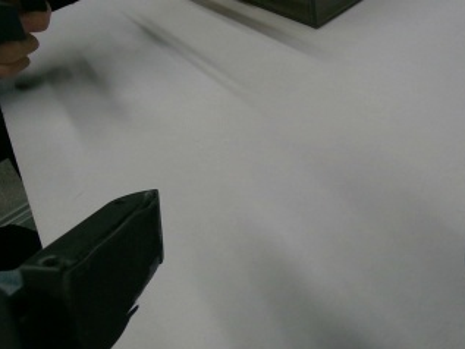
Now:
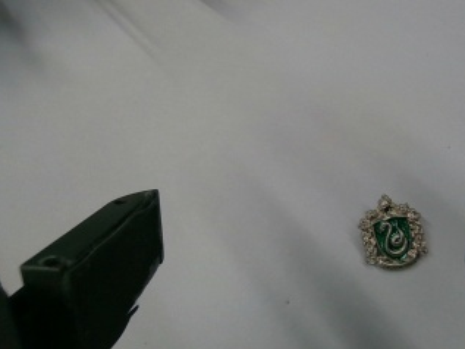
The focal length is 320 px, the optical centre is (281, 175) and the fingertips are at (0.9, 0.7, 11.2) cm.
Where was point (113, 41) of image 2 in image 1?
[197, 86]
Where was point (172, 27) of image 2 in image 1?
[259, 69]
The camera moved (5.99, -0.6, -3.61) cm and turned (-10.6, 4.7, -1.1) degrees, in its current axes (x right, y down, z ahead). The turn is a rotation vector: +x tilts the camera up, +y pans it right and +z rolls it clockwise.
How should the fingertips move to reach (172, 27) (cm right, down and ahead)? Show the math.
In image 1: (259, 69)
Lens distortion: small
Corrected for the turn = (259, 69) rotated by (10.6, -4.7, 1.1) degrees = (232, -4)
Parallax in x = 232 - 172 = 60 px
Pixels from centre = 232 - 281 = -49 px
Depth = (focal length * move right - pixels from centre * move ahead) / parallax = (320 * 5.99 - (-49) * (-3.61)) / 60 = (1916.8 - 176.89) / 60 = 1739.91 / 60 = 29.0 cm
Right of the camera ≈ -9.9 cm
Down from the camera ≈ -13.6 cm
From the fingertips = (right, down, depth) - fingertips = (-9.9, -13.6, 29.0) - (0.9, 0.7, 11.2) = (-10.8, -14.3, 17.8) cm
Between the fingers? no
